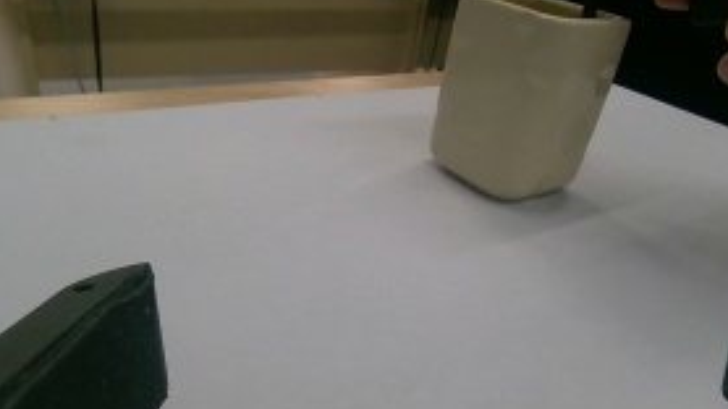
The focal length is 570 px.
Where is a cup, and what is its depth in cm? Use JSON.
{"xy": [532, 56], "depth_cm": 30.3}
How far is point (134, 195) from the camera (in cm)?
29.1
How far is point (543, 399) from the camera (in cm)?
21.8
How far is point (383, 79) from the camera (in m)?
0.612
